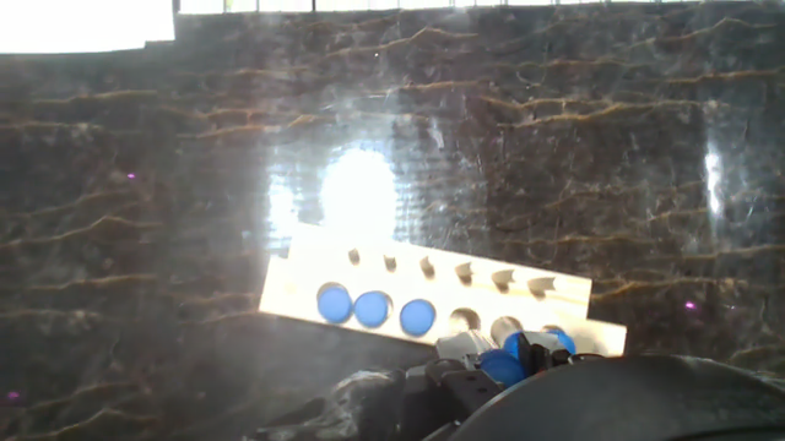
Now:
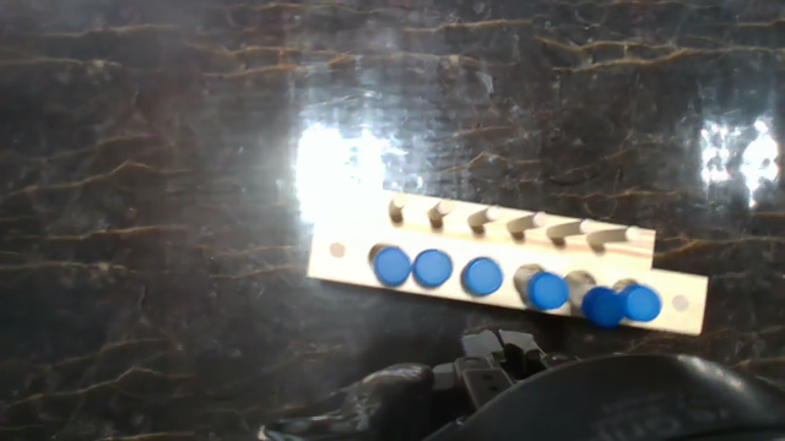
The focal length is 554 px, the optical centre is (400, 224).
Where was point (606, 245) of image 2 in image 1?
[544, 291]
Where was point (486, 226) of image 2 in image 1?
[435, 269]
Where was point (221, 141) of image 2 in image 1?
[192, 195]
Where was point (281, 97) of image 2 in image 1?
[248, 154]
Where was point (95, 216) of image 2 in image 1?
[74, 267]
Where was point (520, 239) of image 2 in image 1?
[468, 282]
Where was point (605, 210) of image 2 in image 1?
[546, 254]
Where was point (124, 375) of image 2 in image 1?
[96, 417]
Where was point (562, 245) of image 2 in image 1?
[506, 289]
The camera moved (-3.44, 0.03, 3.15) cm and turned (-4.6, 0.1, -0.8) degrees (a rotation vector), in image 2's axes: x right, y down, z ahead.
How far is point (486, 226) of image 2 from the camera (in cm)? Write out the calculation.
In image 1: (435, 269)
Lens distortion: small
Corrected for the turn = (435, 269) rotated by (4.6, -0.1, 0.8) degrees = (434, 225)
Shift in x = 434 - 486 = -52 px
Pixels from centre = 434 - 400 = 34 px
Depth = (focal length * move right - pixels from centre * move ahead) / shift = (554 * (-3.44) - 34 * 3.15) / (-52) = (-1905.76 - 107.1) / (-52) = -2012.86 / (-52) = 38.7 cm
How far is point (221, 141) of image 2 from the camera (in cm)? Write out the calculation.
In image 1: (192, 195)
Lens distortion: small
Corrected for the turn = (192, 195) rotated by (4.6, -0.1, 0.8) degrees = (190, 147)
Shift in x = 190 - 221 = -31 px
Pixels from centre = 190 - 400 = -210 px
Depth = (focal length * move right - pixels from centre * move ahead) / shift = (554 * (-3.44) - (-210) * 3.15) / (-31) = (-1905.76 - (-661.5)) / (-31) = -1244.26 / (-31) = 40.1 cm
